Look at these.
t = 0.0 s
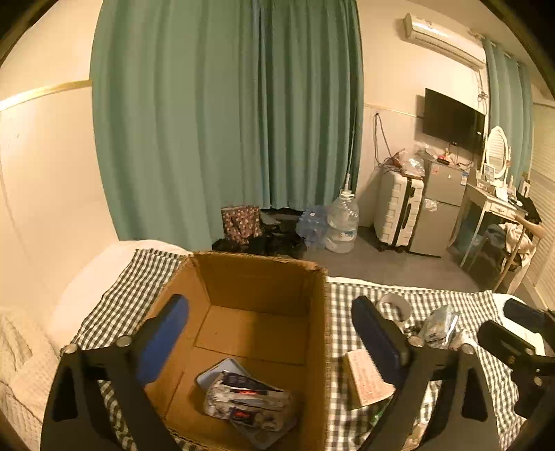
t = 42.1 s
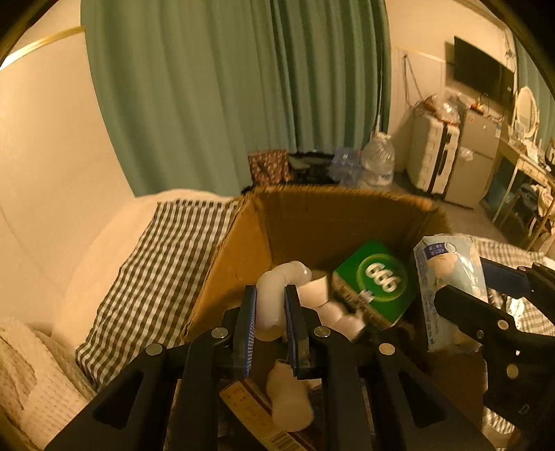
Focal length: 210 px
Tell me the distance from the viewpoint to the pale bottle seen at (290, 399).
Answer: 5.2 inches
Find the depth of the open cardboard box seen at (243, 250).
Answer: 8.3 inches
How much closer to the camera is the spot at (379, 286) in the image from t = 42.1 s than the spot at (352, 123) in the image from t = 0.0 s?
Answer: 52.8 inches
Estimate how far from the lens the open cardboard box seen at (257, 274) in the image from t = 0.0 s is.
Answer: 13.1 inches
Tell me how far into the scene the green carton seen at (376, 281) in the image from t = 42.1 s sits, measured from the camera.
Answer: 7.8 inches
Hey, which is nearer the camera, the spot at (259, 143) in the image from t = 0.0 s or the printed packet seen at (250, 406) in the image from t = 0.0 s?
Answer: The printed packet seen at (250, 406) in the image from t = 0.0 s
